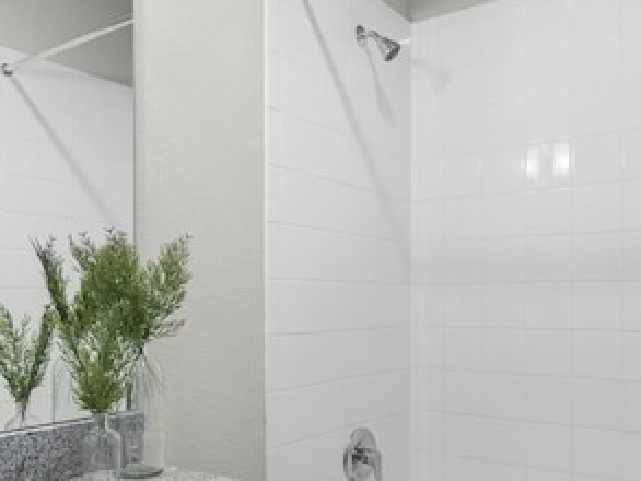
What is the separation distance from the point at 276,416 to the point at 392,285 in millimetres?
734

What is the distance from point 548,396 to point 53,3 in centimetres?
176

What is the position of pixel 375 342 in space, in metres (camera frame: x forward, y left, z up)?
(2.30, -0.19, -0.35)

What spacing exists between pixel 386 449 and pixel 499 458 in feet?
1.29

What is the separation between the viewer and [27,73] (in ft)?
4.52

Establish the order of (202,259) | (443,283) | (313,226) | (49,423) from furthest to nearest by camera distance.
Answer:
(443,283), (313,226), (202,259), (49,423)

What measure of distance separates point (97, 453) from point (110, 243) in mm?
402

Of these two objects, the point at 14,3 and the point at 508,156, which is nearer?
the point at 14,3

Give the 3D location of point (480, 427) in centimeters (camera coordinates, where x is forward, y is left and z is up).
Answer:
(230, -56, -66)

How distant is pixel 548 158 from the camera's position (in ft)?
7.33

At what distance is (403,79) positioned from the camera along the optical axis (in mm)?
2528

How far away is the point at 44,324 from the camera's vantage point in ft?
4.36

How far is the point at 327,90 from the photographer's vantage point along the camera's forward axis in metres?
2.15

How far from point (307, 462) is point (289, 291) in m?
0.51

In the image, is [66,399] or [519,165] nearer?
[66,399]

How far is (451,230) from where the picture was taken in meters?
2.43

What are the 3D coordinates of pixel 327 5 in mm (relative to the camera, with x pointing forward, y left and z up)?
(2161, -27, 709)

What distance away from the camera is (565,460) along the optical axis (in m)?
2.11

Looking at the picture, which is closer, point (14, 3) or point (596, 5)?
point (14, 3)

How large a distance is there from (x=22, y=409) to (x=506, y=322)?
5.08ft

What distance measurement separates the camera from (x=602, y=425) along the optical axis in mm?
2050

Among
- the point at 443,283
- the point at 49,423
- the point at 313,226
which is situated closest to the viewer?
the point at 49,423

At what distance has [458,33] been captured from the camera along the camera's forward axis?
2486mm
